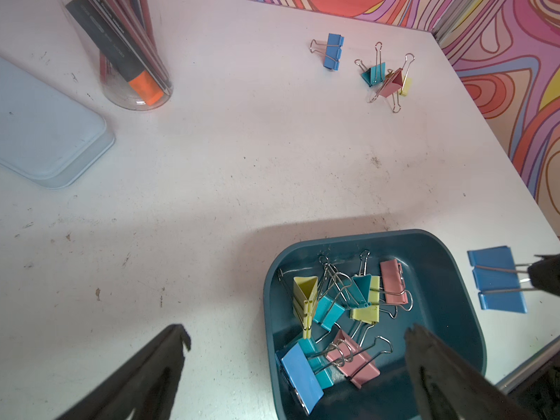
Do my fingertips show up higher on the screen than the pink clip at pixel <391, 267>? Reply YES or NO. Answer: NO.
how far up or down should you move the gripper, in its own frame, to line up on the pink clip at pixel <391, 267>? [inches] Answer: 4.7 inches down.
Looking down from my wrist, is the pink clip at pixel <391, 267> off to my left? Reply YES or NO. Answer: NO.
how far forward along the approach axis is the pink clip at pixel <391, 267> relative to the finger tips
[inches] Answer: 7.1 inches.
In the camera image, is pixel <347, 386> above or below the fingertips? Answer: Below.
